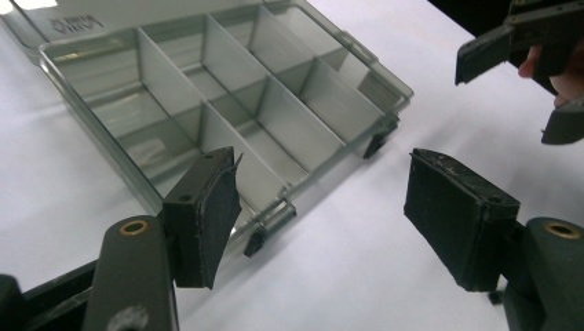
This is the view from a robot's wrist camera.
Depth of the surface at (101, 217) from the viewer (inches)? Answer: 5.8
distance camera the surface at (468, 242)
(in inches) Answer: 2.4
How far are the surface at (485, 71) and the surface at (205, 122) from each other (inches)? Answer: 7.1
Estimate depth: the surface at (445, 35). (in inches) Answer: 16.3
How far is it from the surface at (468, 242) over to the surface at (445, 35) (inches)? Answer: 17.4
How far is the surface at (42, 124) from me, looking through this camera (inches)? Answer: 6.4
